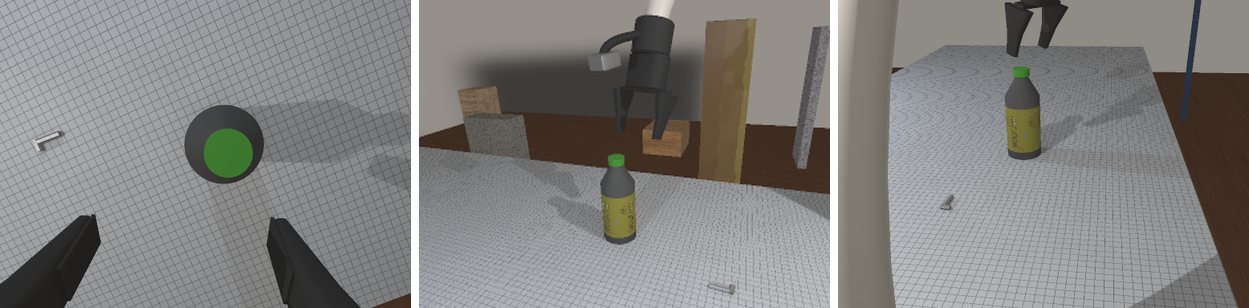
Operator: please estimate depth for the hex key at (x=45, y=140)
Reply in plain English.
Robot: From where the picture was taken, the hex key at (x=45, y=140) is about 0.318 m away.
Operator: Less than 0.2 m between the lens and the spot at pixel (x=269, y=203)? (Y/N)
Robot: N.
Operator: Can you tell how far the bottle at (x=224, y=144) is from the camera? Reply in plain English.
Robot: Along the camera's viewing axis, the bottle at (x=224, y=144) is 0.154 m out.
Operator: What's the distance between the spot at pixel (x=34, y=225) and the bottle at (x=224, y=144)? Reply in plain English.
Robot: The bottle at (x=224, y=144) lies at a distance from the spot at pixel (x=34, y=225) of about 0.322 m.
